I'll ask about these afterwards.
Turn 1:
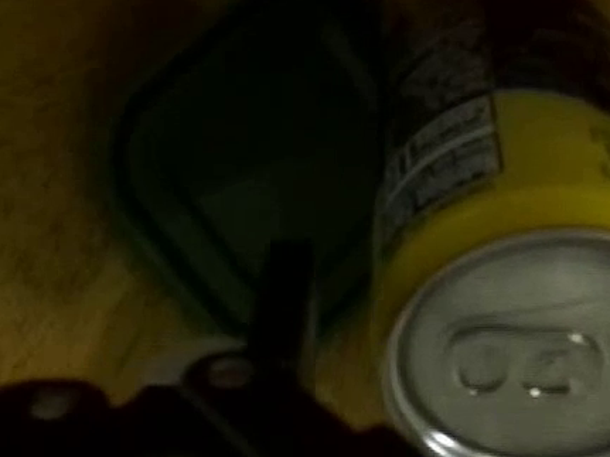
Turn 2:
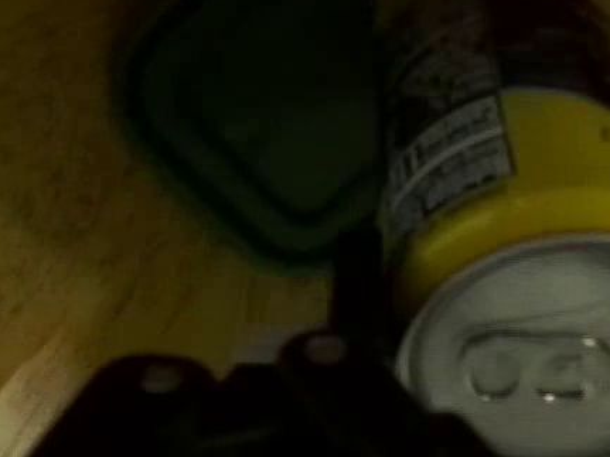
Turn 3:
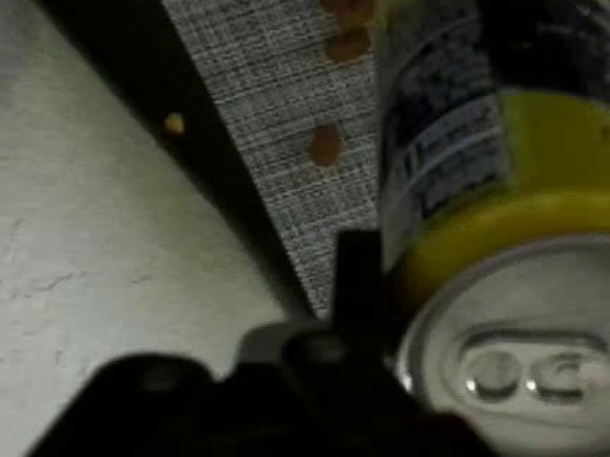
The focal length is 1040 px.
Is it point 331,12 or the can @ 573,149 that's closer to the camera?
The can @ 573,149.
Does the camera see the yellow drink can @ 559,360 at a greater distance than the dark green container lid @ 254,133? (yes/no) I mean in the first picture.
No.
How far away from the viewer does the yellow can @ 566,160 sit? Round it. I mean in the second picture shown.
Roughly 6 in.
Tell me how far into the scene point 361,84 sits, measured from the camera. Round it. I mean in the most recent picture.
Roughly 16 in.
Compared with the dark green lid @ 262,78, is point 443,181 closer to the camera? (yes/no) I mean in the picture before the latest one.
Yes.
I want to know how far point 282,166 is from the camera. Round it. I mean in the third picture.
Roughly 17 in.
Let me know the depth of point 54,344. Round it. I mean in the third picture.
Roughly 13 in.
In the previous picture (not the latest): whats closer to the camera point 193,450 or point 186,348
Point 193,450.
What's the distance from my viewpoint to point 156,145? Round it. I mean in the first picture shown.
Roughly 10 in.
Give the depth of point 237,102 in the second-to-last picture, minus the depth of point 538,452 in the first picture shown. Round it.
4 in.
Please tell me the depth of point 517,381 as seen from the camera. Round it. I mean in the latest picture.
Roughly 6 in.
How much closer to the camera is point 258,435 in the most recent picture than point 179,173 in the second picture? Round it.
6 in.
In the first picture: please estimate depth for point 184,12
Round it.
Roughly 11 in.
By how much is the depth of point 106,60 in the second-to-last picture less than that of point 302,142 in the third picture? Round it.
6 in.
